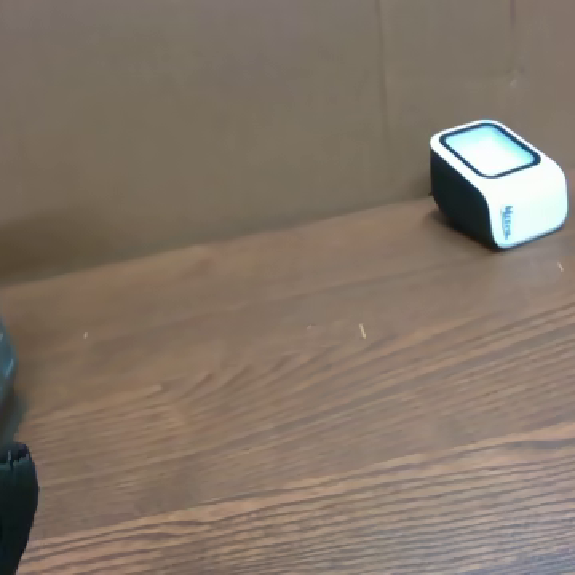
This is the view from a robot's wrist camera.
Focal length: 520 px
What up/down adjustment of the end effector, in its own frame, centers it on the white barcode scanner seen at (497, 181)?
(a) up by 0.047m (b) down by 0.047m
b
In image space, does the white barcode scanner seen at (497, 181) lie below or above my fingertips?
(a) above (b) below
a
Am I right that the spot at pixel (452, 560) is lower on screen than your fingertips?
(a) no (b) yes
b
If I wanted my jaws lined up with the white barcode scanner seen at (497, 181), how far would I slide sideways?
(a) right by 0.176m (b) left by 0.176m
a
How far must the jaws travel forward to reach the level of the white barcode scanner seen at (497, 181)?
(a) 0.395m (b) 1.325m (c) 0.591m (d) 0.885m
a
